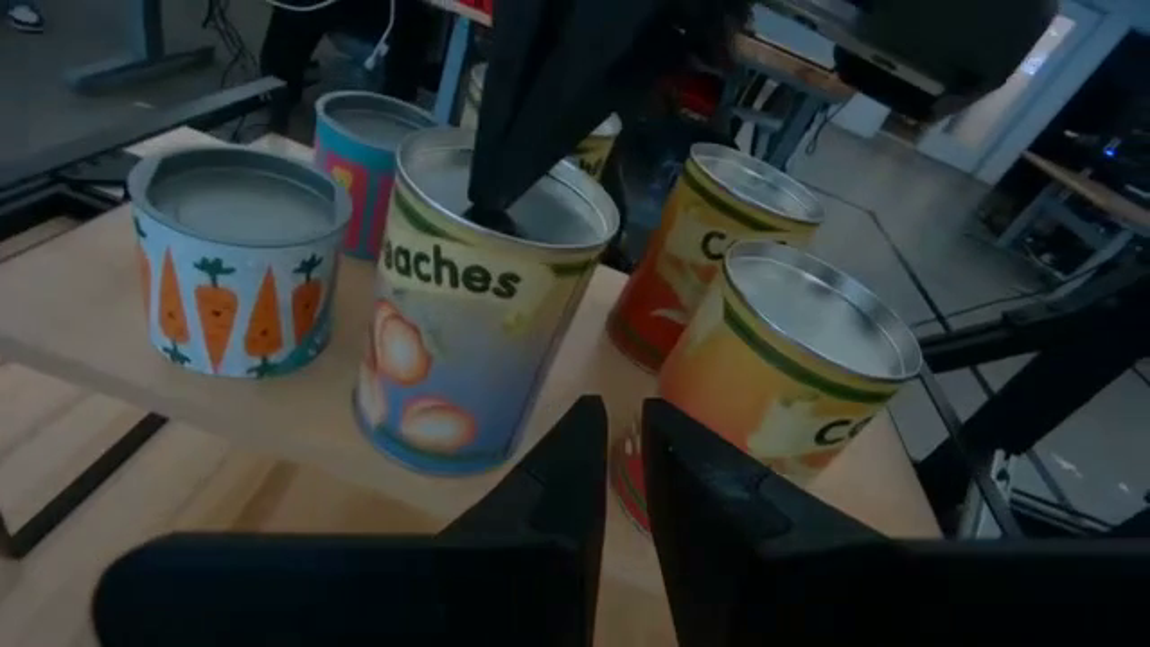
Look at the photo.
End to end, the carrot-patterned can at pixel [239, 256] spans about 3.2 inches.
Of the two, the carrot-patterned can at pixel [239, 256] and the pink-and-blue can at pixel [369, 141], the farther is the pink-and-blue can.
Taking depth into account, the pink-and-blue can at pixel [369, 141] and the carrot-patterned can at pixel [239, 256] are 4.3 inches apart.
